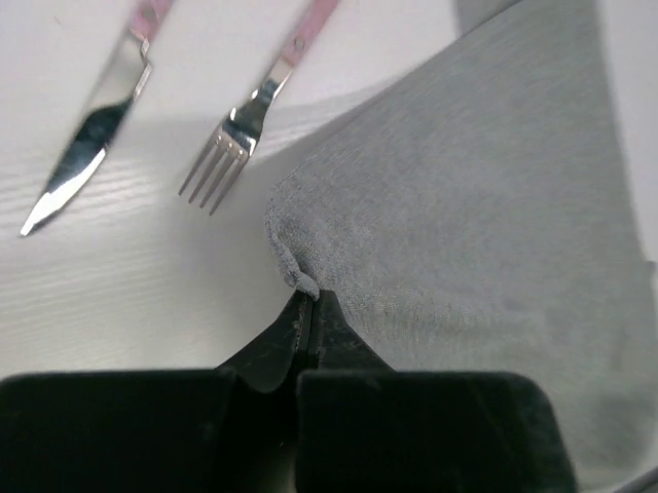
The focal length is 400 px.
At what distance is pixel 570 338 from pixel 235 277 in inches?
12.57

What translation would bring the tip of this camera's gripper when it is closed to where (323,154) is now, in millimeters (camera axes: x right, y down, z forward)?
(0, -79, 109)

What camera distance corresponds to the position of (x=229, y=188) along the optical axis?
242 mm

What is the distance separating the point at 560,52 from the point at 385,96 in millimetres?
158

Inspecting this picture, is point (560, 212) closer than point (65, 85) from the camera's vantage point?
No

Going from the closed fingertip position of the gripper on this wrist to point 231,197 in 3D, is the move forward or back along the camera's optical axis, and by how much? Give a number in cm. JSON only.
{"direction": "forward", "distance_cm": 9.5}

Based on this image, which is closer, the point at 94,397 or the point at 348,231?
the point at 94,397

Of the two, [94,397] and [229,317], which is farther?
[229,317]

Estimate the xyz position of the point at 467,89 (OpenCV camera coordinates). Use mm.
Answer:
(98, -118, 289)

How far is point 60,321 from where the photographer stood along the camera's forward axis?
22.3cm

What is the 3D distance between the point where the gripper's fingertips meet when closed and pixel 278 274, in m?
0.117

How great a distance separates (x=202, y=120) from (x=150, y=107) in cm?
2.8

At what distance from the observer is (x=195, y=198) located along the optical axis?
238 millimetres

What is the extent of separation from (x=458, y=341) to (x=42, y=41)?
33.2 centimetres

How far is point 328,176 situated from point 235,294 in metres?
0.096

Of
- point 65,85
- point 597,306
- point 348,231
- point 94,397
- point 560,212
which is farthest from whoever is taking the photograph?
point 597,306

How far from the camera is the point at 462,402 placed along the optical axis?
0.104 feet

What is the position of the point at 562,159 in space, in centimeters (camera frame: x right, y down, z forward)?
(19.2, -7.7, 33.1)

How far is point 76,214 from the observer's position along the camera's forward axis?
0.217 metres

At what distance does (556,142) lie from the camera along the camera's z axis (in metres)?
0.326

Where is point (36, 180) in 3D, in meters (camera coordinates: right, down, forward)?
(-0.155, -0.038, 0.208)

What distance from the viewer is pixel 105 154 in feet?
0.712

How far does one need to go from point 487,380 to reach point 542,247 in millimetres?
355

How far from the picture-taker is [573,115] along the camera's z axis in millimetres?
326

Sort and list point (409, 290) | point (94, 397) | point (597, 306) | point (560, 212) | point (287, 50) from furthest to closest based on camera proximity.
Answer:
point (597, 306) → point (560, 212) → point (409, 290) → point (287, 50) → point (94, 397)

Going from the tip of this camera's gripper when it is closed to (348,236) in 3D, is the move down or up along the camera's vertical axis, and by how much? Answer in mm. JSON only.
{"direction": "up", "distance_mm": 27}

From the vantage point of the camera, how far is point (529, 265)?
345 mm
